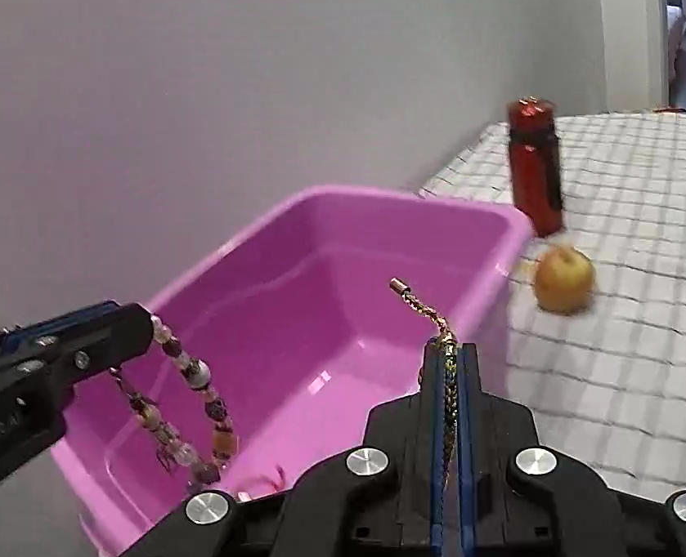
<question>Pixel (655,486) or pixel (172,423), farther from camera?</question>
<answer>pixel (172,423)</answer>
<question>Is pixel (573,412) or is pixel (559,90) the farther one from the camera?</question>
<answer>pixel (559,90)</answer>
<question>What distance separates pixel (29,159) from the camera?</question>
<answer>38.8 centimetres</answer>
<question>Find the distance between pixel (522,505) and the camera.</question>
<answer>7.0 centimetres</answer>
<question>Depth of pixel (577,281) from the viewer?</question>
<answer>49.4 centimetres</answer>
